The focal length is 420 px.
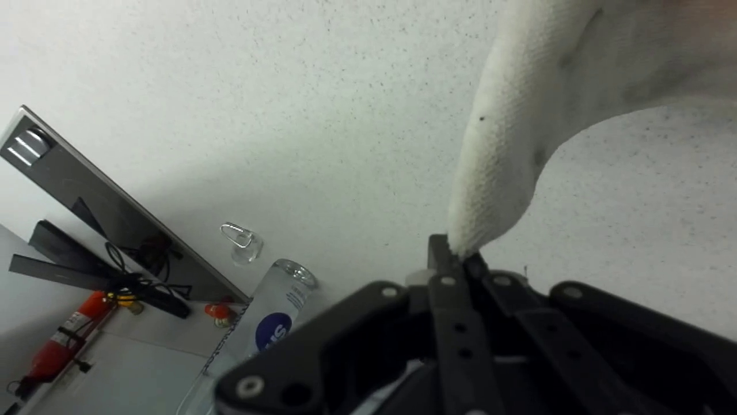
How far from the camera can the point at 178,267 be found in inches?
34.84

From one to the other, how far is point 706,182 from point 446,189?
0.606ft

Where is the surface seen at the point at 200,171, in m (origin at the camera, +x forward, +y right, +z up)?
(0.557, -0.223, 0.049)

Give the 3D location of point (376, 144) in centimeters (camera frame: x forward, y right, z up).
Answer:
(37.8, 0.6, 5.7)

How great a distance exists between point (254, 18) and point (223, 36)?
0.044 meters

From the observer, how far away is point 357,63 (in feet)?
1.063

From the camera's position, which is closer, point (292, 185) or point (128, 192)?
point (292, 185)

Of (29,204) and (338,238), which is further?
(29,204)

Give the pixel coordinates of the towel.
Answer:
(517, 126)

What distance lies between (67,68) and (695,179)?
63.0cm

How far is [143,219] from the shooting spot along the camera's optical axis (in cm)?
76.3

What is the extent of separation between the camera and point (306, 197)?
19.46 inches

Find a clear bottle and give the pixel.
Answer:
(259,328)

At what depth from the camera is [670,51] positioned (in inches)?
8.34

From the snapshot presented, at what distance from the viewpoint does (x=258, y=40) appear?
34.9 centimetres

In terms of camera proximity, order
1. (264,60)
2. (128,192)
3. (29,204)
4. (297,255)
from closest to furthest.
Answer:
(264,60), (297,255), (128,192), (29,204)

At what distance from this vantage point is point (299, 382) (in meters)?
0.088

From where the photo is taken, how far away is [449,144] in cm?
34.2

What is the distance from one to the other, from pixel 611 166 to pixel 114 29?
1.503 feet
